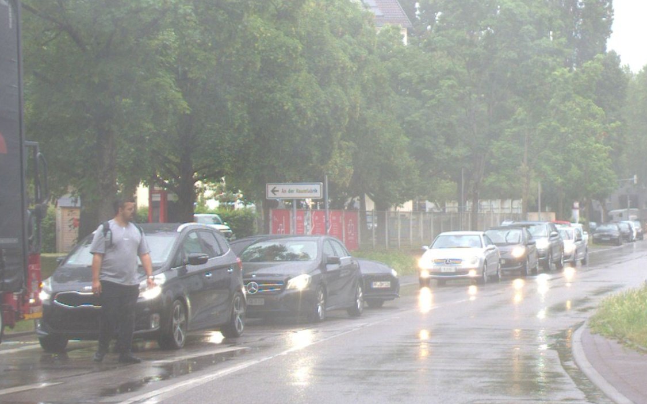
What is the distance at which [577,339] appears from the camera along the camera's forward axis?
2654 centimetres

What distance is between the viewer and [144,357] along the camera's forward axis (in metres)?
21.9

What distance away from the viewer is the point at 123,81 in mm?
33499

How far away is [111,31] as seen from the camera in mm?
33579

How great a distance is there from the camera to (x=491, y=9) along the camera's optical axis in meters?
71.1

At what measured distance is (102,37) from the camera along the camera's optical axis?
3737cm

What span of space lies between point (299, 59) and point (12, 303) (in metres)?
31.2

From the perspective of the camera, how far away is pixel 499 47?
74.4 m

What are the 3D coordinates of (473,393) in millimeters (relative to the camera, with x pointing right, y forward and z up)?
(1356, 17770, -1727)

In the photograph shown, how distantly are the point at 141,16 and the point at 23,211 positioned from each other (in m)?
13.7

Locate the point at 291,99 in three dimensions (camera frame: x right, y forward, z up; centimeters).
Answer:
(-81, 4999, 258)

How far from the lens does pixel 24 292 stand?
20.1 m

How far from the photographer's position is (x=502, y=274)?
5096 cm

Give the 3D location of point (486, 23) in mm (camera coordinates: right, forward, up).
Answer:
(5935, 71610, 6439)
